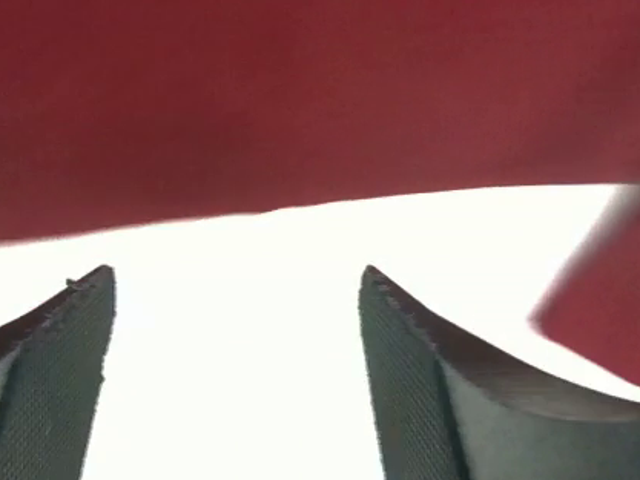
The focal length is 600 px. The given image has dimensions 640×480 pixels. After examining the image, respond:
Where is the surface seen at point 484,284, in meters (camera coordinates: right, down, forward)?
(0.067, 0.018, 0.254)

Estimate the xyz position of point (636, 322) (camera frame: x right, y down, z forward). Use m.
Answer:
(0.141, 0.037, 0.282)

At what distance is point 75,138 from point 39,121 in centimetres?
1.3

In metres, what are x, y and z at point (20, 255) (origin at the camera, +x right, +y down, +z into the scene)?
(-0.105, 0.006, 0.201)

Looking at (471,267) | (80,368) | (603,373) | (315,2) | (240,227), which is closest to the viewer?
(80,368)

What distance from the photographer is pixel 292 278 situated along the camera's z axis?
0.231 metres

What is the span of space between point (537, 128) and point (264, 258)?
0.112 meters

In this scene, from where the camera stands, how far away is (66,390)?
0.107 m

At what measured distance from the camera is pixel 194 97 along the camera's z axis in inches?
7.55

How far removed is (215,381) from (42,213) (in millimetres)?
97

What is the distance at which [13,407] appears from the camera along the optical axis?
0.083 m

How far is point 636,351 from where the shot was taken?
29.1cm

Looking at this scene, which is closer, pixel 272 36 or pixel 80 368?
pixel 80 368

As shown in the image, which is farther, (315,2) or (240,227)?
(240,227)

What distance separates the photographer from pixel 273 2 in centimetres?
18.4

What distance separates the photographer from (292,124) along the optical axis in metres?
0.203

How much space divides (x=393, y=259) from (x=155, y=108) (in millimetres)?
108

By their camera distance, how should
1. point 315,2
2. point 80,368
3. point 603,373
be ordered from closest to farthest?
point 80,368
point 315,2
point 603,373

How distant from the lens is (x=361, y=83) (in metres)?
0.202

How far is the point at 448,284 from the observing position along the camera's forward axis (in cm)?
24.9

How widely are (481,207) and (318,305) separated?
74 mm

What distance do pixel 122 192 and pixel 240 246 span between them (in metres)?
0.047

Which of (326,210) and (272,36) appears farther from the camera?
(326,210)
